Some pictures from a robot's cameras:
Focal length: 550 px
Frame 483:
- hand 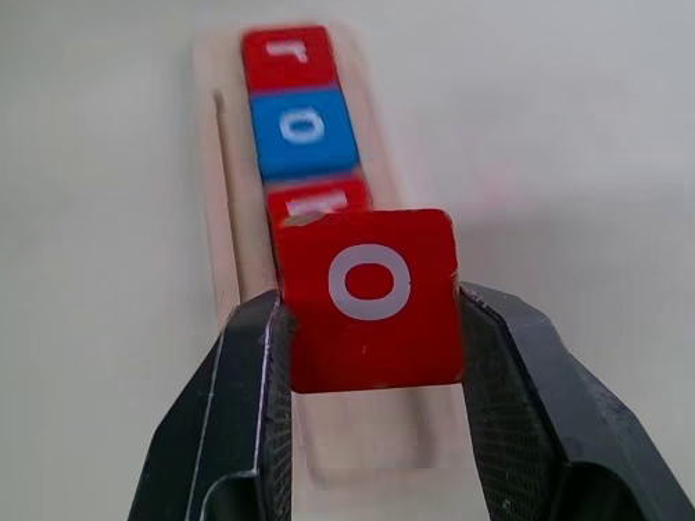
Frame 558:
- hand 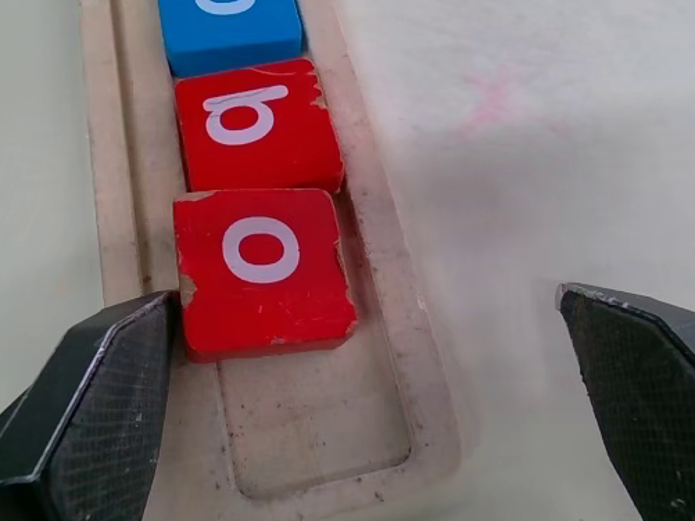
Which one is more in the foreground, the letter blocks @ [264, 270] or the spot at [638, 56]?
letter blocks @ [264, 270]

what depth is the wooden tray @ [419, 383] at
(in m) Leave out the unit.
0.100

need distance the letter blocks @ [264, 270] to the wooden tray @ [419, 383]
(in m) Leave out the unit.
0.035

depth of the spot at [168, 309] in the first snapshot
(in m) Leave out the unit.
0.156

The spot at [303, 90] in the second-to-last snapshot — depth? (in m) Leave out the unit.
0.186

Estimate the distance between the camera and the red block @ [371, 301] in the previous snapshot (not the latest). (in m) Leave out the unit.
0.098

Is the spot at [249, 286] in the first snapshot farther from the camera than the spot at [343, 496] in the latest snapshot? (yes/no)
Yes

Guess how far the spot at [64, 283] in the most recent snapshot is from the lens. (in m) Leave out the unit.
0.104

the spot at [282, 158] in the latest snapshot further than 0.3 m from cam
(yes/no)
No

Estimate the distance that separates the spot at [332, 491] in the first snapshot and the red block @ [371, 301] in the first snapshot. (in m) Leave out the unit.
0.062

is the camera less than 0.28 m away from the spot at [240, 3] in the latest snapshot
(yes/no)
Yes

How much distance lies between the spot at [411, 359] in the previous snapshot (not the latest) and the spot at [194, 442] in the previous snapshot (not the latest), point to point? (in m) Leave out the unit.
0.047

